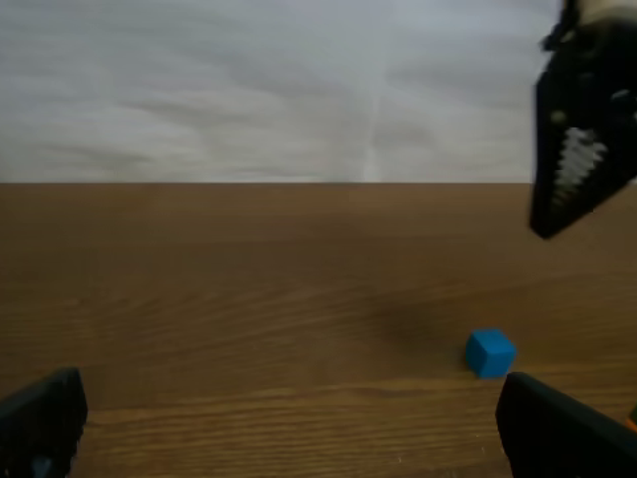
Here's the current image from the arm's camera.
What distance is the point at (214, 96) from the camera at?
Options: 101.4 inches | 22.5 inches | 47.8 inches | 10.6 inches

22.5 inches

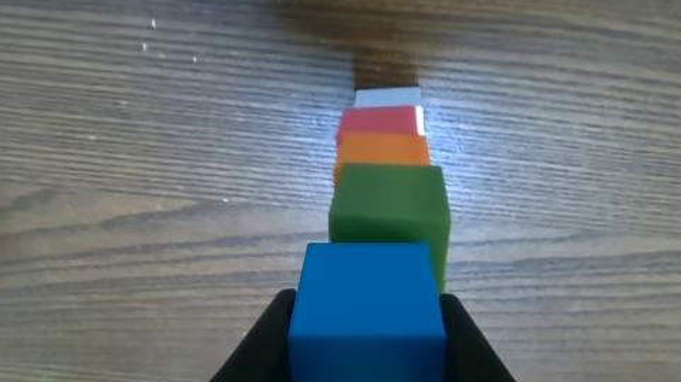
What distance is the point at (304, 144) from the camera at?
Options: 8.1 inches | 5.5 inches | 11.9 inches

8.1 inches

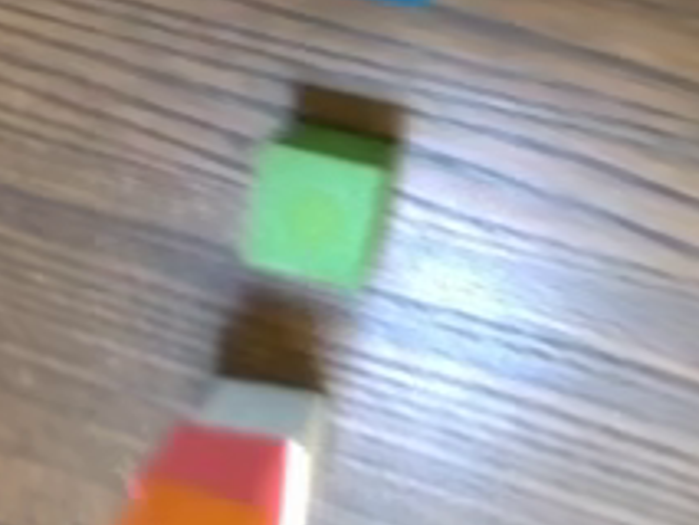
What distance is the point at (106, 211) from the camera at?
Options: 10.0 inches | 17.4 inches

10.0 inches

